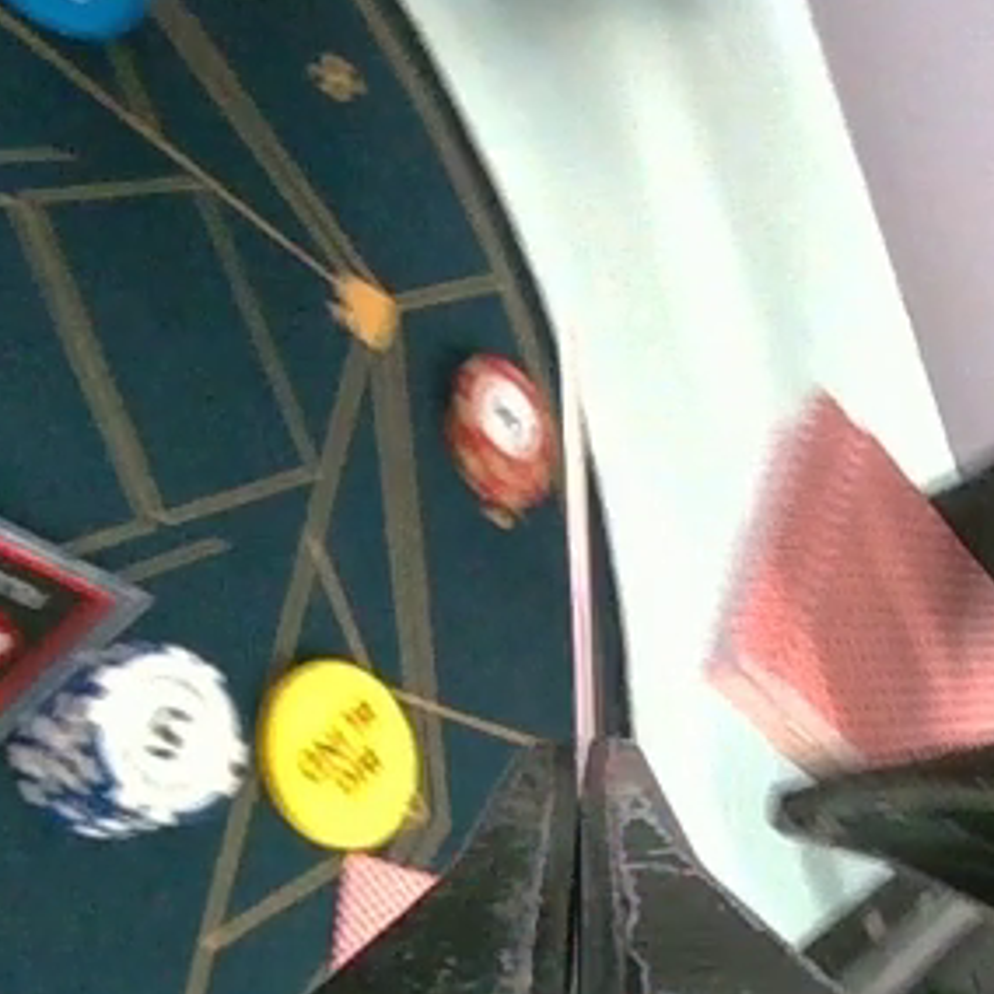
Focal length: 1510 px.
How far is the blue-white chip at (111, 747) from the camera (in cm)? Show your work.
True span ≈ 4.9 cm
Opposite edges: (20, 782), (230, 703)
Apparent span = √((230 − 20)² + (782 − 703)²) = 224 px
Depth = focal length × true span / apparent span = 1510 × 4.9 / 224 = 33.0 cm
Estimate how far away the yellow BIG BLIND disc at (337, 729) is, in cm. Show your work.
True span ≈ 5.1 cm
Opposite edges: (337, 663), (337, 848)
Apparent span = 848 − 663 = 185 px
Depth = focal length × true span / apparent span = 1510 × 5.1 / 185 = 41.6 cm
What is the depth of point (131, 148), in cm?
41.2
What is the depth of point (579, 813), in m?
0.12
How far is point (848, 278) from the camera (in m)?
0.76
